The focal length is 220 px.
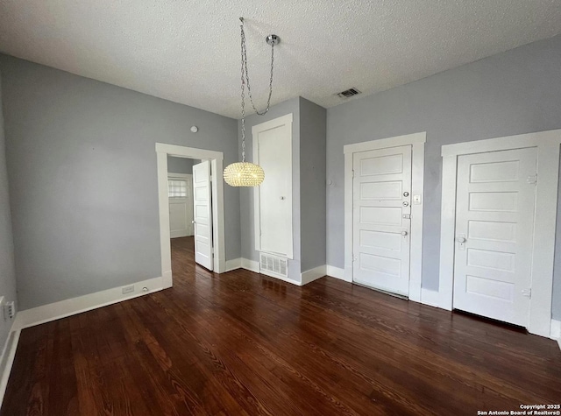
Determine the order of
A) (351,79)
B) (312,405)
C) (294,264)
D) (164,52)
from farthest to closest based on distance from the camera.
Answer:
(294,264)
(351,79)
(164,52)
(312,405)

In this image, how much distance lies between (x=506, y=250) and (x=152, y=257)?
4.35m

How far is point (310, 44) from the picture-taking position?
2.16m

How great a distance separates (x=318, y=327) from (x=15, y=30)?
392 centimetres

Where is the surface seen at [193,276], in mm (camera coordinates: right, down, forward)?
(-1538, 1206, 3918)

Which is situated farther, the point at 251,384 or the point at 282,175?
the point at 282,175

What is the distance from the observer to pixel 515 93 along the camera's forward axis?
2.25m

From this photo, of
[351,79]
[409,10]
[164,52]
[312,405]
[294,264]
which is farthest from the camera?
[294,264]

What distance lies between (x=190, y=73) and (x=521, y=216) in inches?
154

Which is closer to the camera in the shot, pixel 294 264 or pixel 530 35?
pixel 530 35

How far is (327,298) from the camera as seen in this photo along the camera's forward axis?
302cm

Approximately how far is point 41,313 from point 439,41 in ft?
16.4

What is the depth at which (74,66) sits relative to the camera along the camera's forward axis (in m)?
2.47

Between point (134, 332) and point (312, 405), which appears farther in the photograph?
point (134, 332)

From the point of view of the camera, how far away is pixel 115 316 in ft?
8.46

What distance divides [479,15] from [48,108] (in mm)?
4286

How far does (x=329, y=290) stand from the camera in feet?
10.8

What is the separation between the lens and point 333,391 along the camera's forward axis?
5.13ft

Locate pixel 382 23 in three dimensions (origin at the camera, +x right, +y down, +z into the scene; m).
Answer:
(0.87, -1.57, 1.89)

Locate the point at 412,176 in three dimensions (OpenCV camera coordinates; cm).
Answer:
(173, -41, 292)

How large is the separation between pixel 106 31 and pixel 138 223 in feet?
7.11

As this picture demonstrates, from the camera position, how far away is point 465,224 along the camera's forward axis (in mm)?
2576

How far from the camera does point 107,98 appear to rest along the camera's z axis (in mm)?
2844
